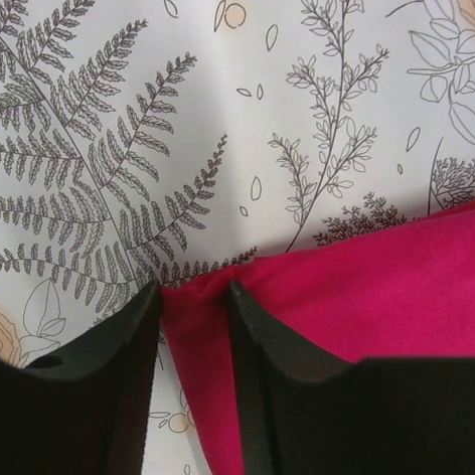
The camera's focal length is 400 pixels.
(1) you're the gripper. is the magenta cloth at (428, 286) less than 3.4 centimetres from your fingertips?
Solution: Nope
